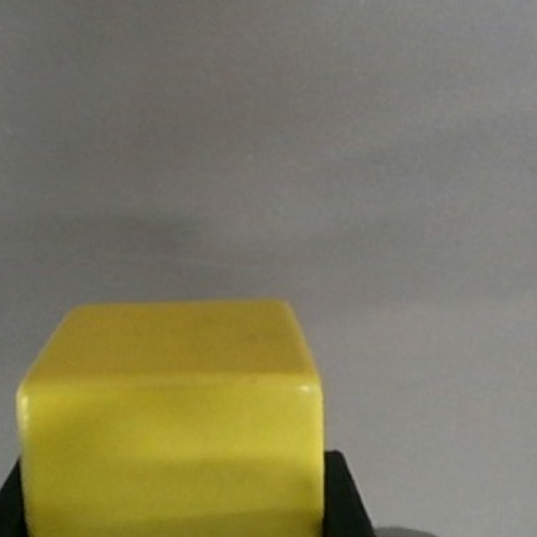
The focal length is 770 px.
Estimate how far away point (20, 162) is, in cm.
23.4
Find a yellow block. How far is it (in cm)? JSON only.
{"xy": [170, 417], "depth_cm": 11.8}
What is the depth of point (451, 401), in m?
0.265
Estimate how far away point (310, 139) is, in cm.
22.9
